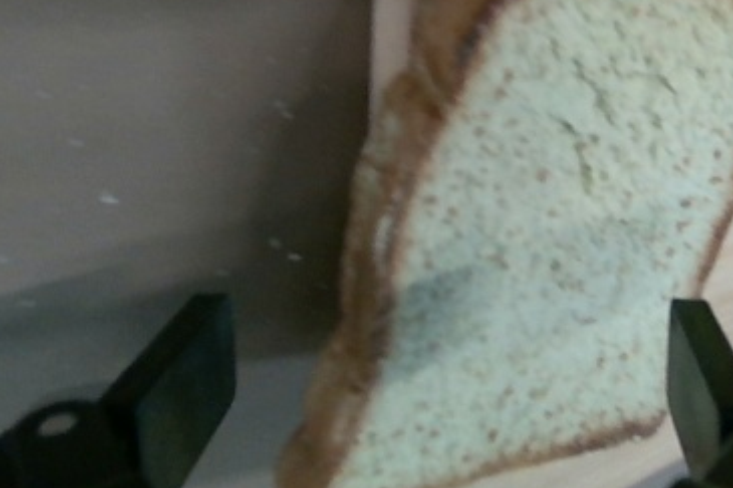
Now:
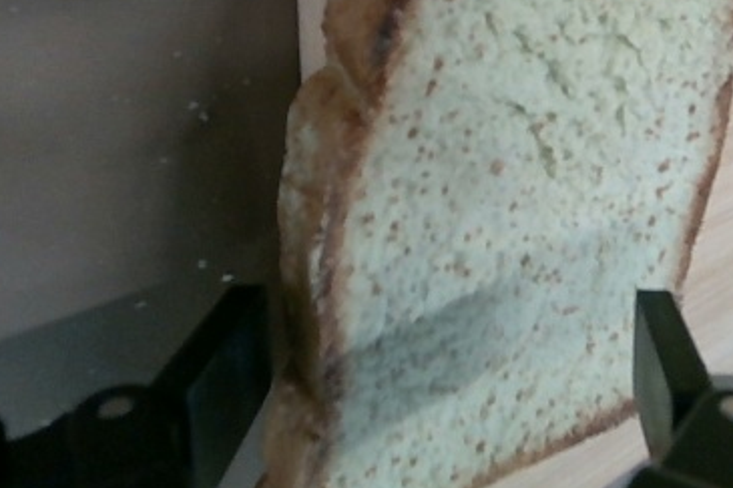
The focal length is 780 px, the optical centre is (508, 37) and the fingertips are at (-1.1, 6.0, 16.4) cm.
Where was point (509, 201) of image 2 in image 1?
[548, 208]
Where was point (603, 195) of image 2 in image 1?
[629, 219]
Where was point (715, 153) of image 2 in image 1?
out of view
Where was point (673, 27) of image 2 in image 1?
[708, 77]
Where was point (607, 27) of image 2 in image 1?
[651, 67]
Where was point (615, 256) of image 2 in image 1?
[634, 278]
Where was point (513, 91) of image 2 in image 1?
[565, 110]
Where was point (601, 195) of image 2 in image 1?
[628, 219]
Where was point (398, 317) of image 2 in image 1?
[442, 294]
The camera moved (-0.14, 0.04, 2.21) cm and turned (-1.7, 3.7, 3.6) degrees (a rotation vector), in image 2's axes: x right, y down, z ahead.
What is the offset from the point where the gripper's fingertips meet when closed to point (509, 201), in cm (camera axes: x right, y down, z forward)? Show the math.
Same point in image 1: (548, 208)
Lens distortion: small
Without the rotation = (548, 208) rotated by (1.7, -3.7, -3.6) degrees = (507, 182)
Shift in y = 182 - 201 = -19 px
Pixels from centre = 182 - 37 = 145 px
Depth = (focal length * move down - pixels from centre * move ahead) / shift = (780 * 0.04 - 145 * 2.21) / (-19) = (31.2 - 320.45) / (-19) = -289.25 / (-19) = 15.2 cm
Right of the camera = (x - centre x) * depth / focal length = (509 - 508) * 15.2 / 780 = 0.0 cm
Down from the camera = (y - centre y) * depth / focal length = (201 - 37) * 15.2 / 780 = 3.2 cm
Offset = (right, down, depth) - fingertips = (0.0, 3.2, 15.2) - (-1.1, 6.0, 16.4) = (1.1, -2.8, -1.2) cm
If I closed now, would that point be between the fingertips? no
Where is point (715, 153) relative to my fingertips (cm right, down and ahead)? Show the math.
Same point in image 1: out of view, so can't triangulate
Depth by eye: about 19.0 cm
Right of the camera = (x - centre x) * depth / focal length = (715 - 508) * 19.0 / 780 = 5.0 cm
Down from the camera = (y - centre y) * depth / focal length = (153 - 37) * 19.0 / 780 = 2.8 cm
Offset = (right, down, depth) - fingertips = (5.0, 2.8, 19.0) - (-1.1, 6.0, 16.4) = (6.1, -3.2, 2.6) cm
If I closed now, would that point be between the fingertips? no
